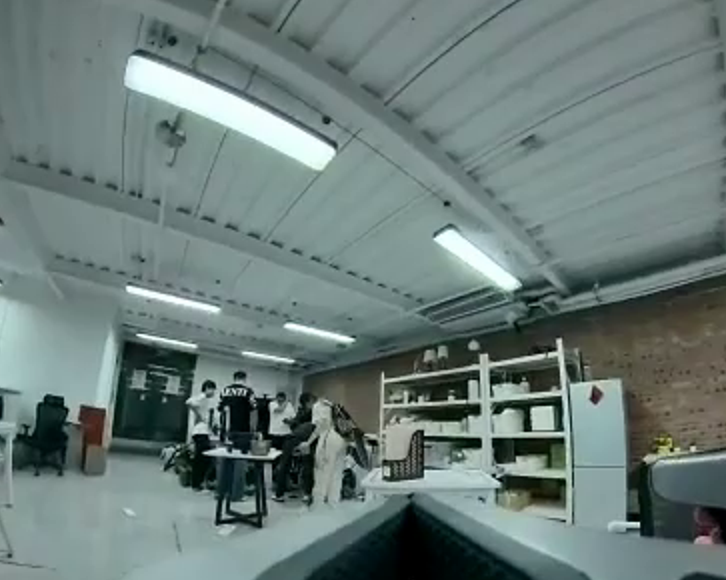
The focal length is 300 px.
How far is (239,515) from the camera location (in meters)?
2.526

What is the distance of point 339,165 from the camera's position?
2.187 metres

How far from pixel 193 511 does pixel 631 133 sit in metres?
5.122

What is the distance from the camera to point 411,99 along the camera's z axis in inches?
65.26

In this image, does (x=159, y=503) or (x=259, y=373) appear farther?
(x=259, y=373)

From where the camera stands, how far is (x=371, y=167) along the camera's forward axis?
2.186 metres

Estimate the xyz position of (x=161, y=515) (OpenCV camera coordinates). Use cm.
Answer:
(-214.2, 214.2, 228.4)

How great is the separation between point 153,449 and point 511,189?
7.119m

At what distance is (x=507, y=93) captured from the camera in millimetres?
1508

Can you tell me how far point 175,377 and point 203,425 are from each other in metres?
2.149

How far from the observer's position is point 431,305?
3865 millimetres

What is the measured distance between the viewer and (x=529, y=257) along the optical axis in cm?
261.8

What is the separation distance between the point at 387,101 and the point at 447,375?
3.210 metres

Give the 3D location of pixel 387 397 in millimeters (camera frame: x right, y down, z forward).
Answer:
(395, 1854, 4991)

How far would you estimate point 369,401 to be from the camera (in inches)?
214.25

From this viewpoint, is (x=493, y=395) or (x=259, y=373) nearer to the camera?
(x=493, y=395)

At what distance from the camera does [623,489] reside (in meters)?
1.676

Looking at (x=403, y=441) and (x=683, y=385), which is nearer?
(x=403, y=441)

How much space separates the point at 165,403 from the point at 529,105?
6.809m

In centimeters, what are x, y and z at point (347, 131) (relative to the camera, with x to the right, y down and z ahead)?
(-11.9, -103.0, 190.5)

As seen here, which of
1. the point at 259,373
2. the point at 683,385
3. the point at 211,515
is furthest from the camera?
the point at 259,373

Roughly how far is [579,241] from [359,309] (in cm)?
314.3

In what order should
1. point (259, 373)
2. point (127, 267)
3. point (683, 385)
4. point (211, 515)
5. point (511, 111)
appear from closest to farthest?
point (511, 111)
point (683, 385)
point (211, 515)
point (127, 267)
point (259, 373)
